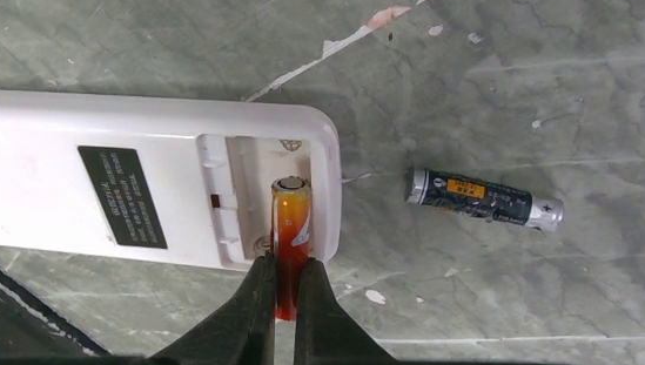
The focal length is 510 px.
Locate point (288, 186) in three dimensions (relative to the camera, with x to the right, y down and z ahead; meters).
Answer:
(-0.009, 0.001, 0.133)

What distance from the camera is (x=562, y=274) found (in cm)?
16.1

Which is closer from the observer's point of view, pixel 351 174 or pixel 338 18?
pixel 338 18

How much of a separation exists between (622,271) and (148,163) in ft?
0.47

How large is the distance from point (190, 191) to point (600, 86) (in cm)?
10.7

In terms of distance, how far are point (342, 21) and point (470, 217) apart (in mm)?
69

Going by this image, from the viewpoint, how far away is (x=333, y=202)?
14.4 centimetres

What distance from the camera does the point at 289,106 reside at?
134 millimetres

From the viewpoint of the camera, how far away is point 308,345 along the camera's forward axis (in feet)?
0.27

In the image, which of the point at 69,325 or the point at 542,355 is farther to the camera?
the point at 69,325

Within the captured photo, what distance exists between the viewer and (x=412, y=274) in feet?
0.56

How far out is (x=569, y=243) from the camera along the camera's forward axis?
0.15 meters

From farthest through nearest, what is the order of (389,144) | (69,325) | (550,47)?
(69,325)
(389,144)
(550,47)

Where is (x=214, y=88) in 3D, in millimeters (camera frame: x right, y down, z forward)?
(-29, -25, 139)

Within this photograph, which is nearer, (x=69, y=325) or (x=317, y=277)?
(x=317, y=277)

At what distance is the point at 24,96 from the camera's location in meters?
0.14

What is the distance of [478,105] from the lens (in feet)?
0.43

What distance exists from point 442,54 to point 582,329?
0.11 m

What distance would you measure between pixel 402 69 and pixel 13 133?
0.343 ft

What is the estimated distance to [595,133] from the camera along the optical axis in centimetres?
13.0

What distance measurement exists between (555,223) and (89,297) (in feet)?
0.58

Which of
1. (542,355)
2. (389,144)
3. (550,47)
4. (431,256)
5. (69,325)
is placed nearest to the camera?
(550,47)

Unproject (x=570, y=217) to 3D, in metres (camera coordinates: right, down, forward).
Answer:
(0.071, 0.010, 0.147)
